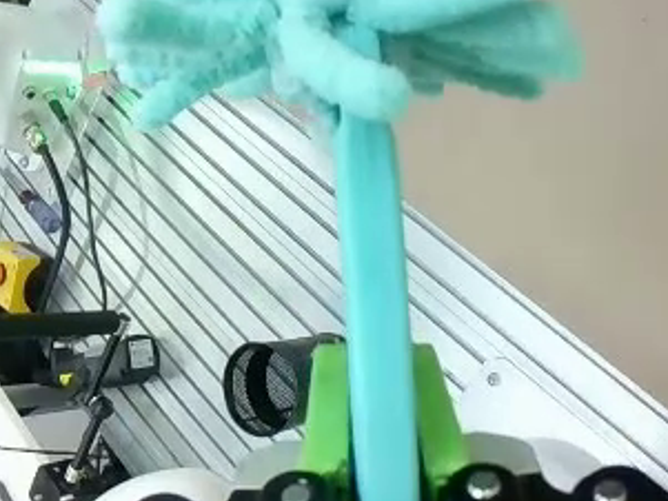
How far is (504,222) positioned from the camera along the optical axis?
477 mm

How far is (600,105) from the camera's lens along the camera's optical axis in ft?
1.444

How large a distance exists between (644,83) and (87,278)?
0.723 meters

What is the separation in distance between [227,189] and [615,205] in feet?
1.511

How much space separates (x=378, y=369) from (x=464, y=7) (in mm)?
53

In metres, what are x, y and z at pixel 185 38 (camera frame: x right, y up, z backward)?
(-0.022, 0.031, -0.114)

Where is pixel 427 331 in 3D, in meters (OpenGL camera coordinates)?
(0.078, -0.068, -0.664)

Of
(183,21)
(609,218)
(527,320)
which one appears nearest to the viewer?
(183,21)

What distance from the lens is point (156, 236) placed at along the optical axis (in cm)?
87.4

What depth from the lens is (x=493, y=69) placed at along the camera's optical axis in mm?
117

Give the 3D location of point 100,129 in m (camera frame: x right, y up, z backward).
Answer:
(-0.285, 0.145, -0.940)

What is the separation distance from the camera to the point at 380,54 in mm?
113

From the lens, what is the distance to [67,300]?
0.975m

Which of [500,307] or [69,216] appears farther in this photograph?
[69,216]

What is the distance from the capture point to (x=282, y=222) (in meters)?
0.763

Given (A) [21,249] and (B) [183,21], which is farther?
(A) [21,249]

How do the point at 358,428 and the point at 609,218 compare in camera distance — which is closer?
the point at 358,428

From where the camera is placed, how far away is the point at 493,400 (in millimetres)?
623

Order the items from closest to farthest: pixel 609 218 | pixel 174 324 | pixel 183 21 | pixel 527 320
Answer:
pixel 183 21 < pixel 609 218 < pixel 527 320 < pixel 174 324

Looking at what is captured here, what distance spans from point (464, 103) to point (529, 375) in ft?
0.768

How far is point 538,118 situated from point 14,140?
71.9 centimetres

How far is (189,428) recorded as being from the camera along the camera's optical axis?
2.745 feet

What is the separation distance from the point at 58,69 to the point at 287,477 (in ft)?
2.991
